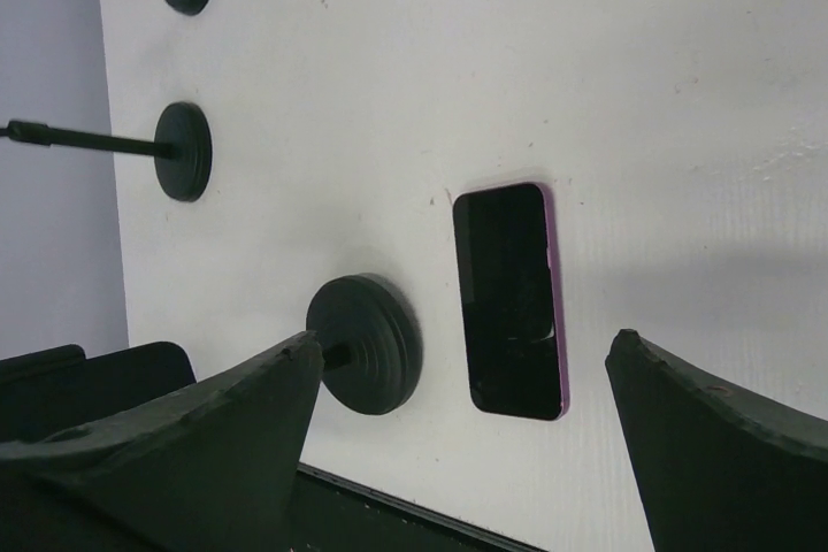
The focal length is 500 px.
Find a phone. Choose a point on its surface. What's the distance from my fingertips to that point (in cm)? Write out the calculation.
Where the fingertips would meet: at (467, 339), depth: about 14.9 cm
Phone: at (503, 215), depth: about 30.9 cm
Ahead = object depth - fingertip depth = 30.9 - 14.9 = 16.0 cm
Right of the fingertips: about 2.0 cm
Down from the fingertips: about -5.8 cm
Distance = sqrt(ahead^2 + right^2 + down^2) = sqrt(16.0^2 + 2.0^2 + (-5.8)^2) = 17.1 cm
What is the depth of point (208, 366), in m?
0.57
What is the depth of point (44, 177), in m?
0.69
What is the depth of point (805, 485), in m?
0.07
